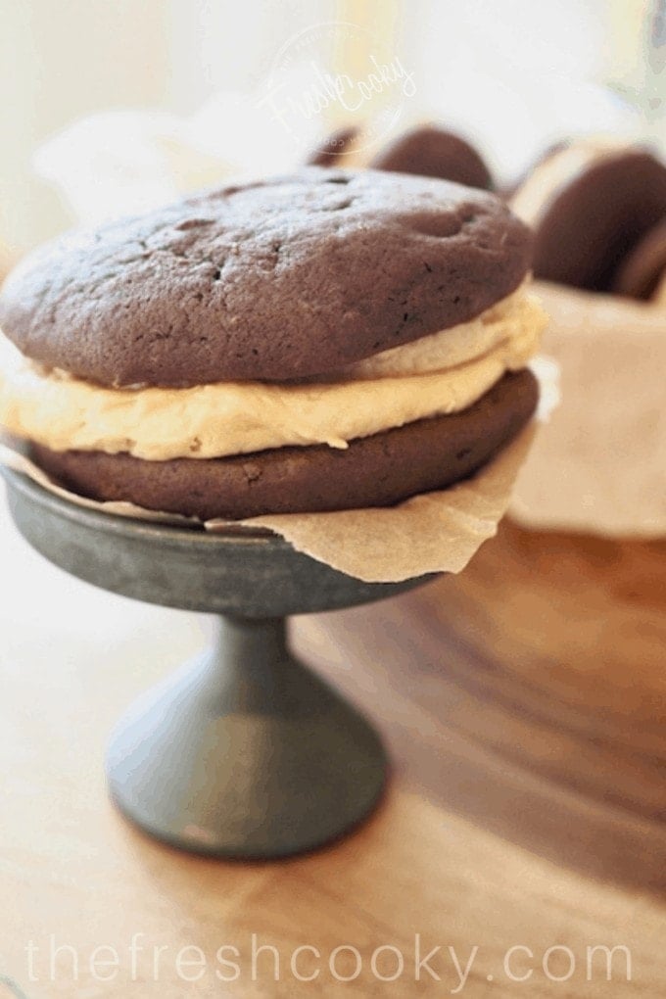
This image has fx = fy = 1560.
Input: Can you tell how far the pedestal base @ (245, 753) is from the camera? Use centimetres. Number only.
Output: 29.2
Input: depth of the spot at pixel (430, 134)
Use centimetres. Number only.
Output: 37.3
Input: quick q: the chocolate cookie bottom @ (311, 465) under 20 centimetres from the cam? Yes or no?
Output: no
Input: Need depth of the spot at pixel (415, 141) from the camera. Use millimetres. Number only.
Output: 373
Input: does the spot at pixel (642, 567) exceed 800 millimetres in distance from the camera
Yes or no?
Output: no
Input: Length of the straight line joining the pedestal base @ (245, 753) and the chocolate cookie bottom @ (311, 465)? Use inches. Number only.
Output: 2.6
